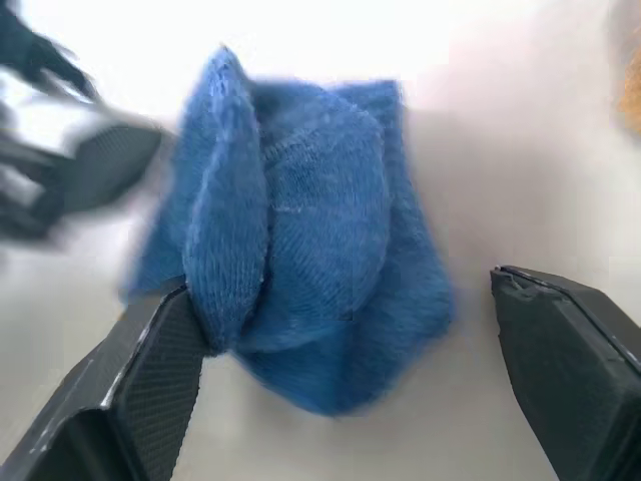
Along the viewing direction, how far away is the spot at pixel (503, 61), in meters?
The spot at pixel (503, 61) sits about 0.132 meters away.
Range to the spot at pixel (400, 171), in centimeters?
Roughly 10.4 centimeters.
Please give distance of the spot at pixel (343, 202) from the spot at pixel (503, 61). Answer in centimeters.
Straight line: 9.0 centimeters.
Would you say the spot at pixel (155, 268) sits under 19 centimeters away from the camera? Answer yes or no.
yes
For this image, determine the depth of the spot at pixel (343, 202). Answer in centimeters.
Estimated at 8.6 centimeters.
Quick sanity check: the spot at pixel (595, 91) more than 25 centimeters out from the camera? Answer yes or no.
no
